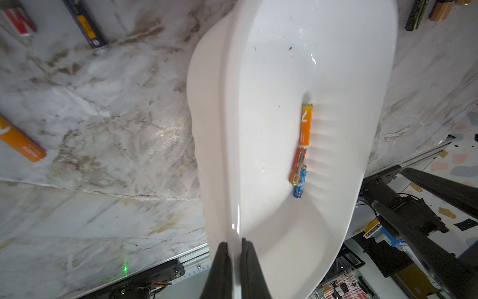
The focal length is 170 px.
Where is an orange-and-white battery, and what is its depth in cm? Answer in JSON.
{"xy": [307, 107], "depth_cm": 18.6}
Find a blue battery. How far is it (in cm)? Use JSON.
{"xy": [297, 188], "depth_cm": 22.9}
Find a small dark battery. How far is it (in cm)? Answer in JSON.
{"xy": [93, 32], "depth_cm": 10.4}
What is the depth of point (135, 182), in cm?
19.2
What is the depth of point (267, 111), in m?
0.156
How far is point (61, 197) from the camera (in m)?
0.171
